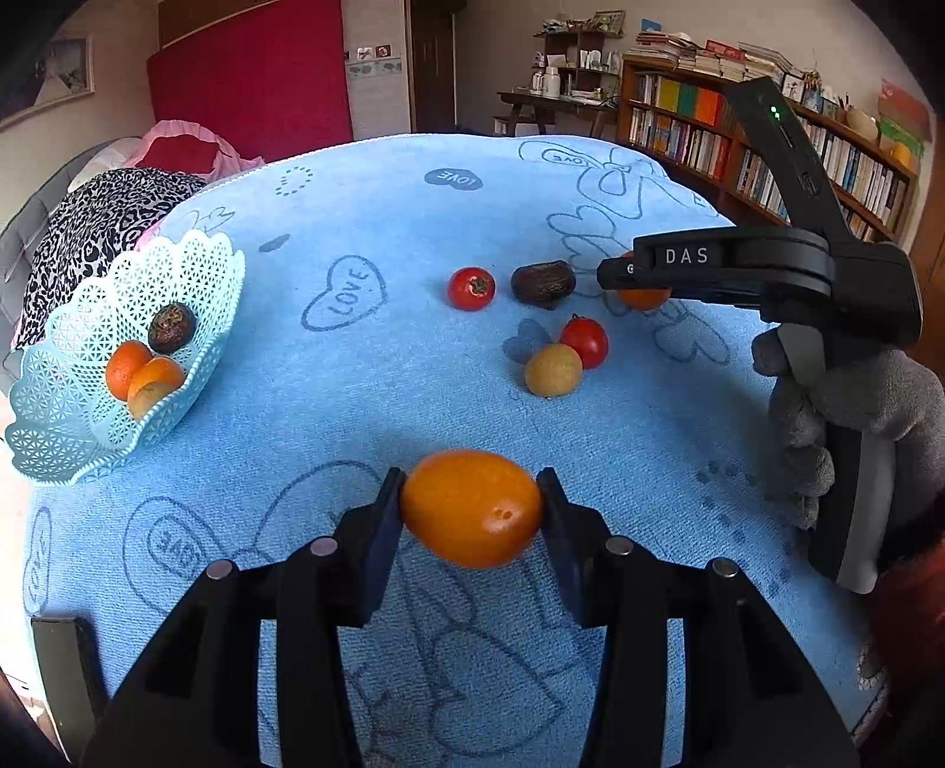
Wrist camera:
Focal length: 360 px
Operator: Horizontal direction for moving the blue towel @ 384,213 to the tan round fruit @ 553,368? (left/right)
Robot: Right
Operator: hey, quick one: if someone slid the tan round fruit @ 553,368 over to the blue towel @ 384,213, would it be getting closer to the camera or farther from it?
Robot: Farther
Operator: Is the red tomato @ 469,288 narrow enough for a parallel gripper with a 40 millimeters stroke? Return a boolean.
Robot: True
